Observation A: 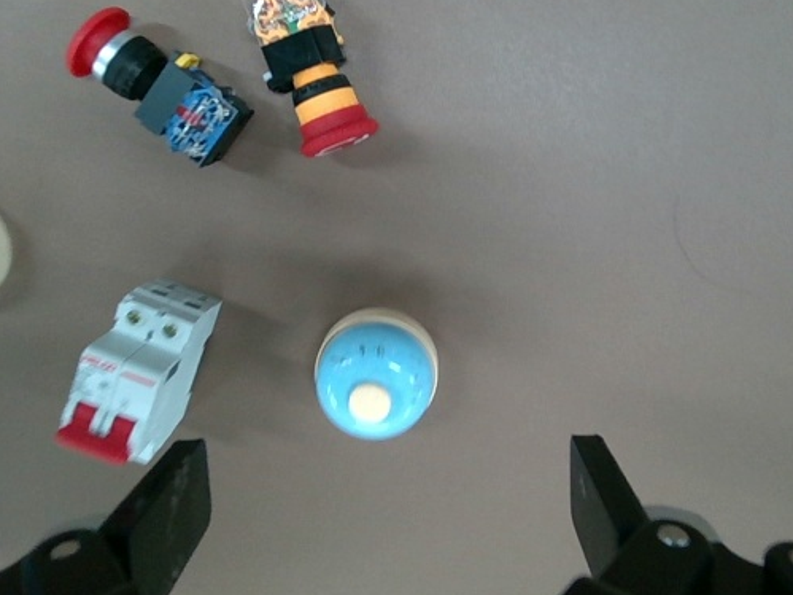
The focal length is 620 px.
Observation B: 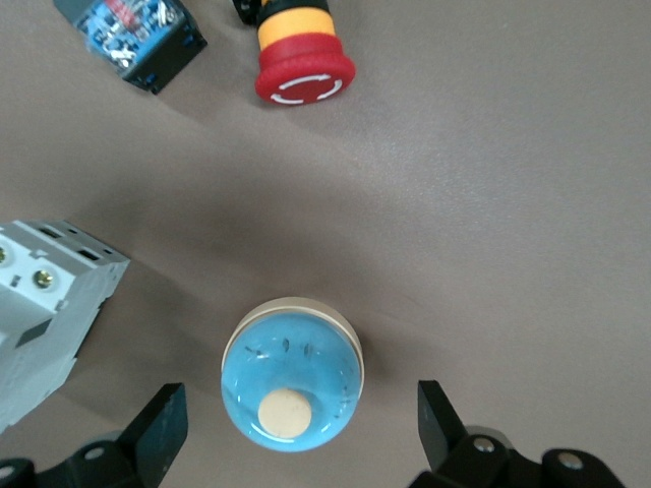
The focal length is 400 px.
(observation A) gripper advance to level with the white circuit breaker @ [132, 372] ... 4 inches
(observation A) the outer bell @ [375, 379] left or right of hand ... left
